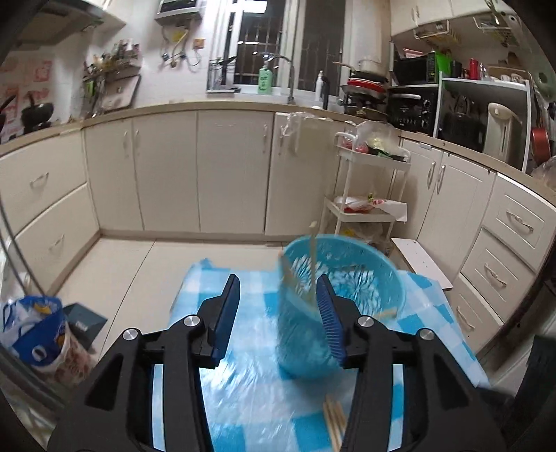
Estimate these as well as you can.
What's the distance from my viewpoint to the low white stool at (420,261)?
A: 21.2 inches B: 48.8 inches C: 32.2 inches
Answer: C
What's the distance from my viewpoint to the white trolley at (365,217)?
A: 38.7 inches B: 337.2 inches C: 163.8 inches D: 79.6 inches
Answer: A
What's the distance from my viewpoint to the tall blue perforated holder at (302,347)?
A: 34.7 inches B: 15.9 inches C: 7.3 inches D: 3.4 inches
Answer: C
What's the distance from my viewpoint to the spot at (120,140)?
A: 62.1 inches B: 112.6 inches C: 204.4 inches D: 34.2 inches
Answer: D
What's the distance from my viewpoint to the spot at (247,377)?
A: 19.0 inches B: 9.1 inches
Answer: B
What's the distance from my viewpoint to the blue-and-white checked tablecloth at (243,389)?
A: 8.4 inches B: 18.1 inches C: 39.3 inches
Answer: A
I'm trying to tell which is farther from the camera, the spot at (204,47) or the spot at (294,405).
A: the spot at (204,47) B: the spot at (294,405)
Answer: A
